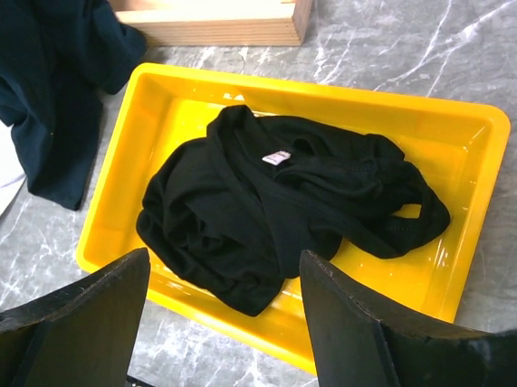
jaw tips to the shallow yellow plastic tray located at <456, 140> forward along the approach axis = 18 centimetres
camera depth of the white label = 33 centimetres
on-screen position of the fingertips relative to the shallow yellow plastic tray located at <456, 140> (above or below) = below
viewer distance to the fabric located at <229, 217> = 34 centimetres
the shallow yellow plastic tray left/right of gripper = right
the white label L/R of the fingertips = right
